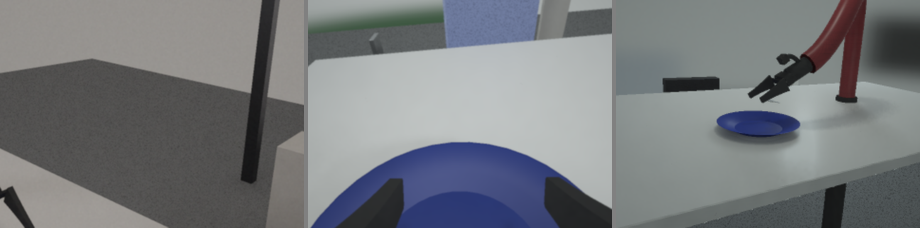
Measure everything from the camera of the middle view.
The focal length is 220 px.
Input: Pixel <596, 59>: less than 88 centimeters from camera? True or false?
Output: True.
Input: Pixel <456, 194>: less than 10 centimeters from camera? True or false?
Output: False.
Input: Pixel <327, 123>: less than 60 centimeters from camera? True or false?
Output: True.
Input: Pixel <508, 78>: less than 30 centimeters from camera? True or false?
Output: False.
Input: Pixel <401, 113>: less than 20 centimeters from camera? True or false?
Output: False.
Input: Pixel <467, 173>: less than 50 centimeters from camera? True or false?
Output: True.
